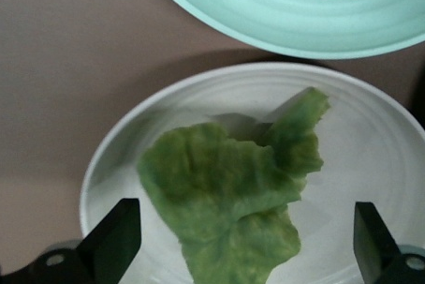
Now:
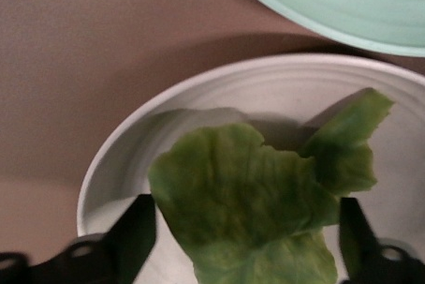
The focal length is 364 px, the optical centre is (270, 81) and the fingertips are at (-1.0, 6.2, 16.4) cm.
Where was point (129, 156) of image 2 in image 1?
[123, 151]
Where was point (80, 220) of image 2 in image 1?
[84, 209]
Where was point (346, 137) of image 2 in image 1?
[296, 128]
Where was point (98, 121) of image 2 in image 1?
[94, 128]
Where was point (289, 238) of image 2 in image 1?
[257, 215]
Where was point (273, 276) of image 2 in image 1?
[247, 249]
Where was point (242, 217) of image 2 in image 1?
[215, 197]
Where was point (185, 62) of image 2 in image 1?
[162, 76]
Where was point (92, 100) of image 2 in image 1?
[87, 112]
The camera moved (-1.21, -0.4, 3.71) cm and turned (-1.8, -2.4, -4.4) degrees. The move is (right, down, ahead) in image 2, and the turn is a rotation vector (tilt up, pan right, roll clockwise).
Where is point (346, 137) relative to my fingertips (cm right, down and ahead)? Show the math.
Match in image 1: (296, 128)
Lens distortion: small
With the camera's turn undone = (296, 128) rotated by (1.8, 2.4, 4.4) degrees = (308, 119)
Disparity in x = 308 − 346 = -38 px
Pixels from centre = 308 − 270 = 38 px
Depth = (focal length × move right − pixels from centre × move ahead) ÷ disparity = (364 × (-1.21) − 38 × 3.71) ÷ (-38) = (-440.44 − 140.98) ÷ (-38) = -581.42 ÷ (-38) = 15.3 cm
Right of the camera = (x − centre x) × depth ÷ focal length = (346 − 270) × 15.3 ÷ 364 = 3.2 cm
Down from the camera = (y − centre y) × depth ÷ focal length = (137 − 81) × 15.3 ÷ 364 = 2.4 cm
From the fingertips = (right, down, depth) − fingertips = (3.2, 2.4, 15.3) − (-1.0, 6.2, 16.4) = (4.2, -3.8, -1.1) cm
Between the fingers? no
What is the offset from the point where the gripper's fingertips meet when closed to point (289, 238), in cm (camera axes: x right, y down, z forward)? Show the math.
Match in image 1: (257, 215)
Lens distortion: small
With the camera's turn undone = (257, 215) rotated by (1.8, 2.4, 4.4) degrees = (263, 201)
Disparity in y = 201 − 238 = -37 px
Pixels from centre = 201 − 81 = 120 px
Depth = (focal length × move down − pixels from centre × move ahead) ÷ disparity = (364 × (-0.4) − 120 × 3.71) ÷ (-37) = (-145.6 − 445.2) ÷ (-37) = -590.8 ÷ (-37) = 16.0 cm
Right of the camera = (x − centre x) × depth ÷ focal length = (289 − 270) × 16.0 ÷ 364 = 0.8 cm
Down from the camera = (y − centre y) × depth ÷ focal length = (238 − 81) × 16.0 ÷ 364 = 6.9 cm
From the fingertips = (right, down, depth) − fingertips = (0.8, 6.9, 16.0) − (-1.0, 6.2, 16.4) = (1.8, 0.7, -0.4) cm
Between the fingers? yes
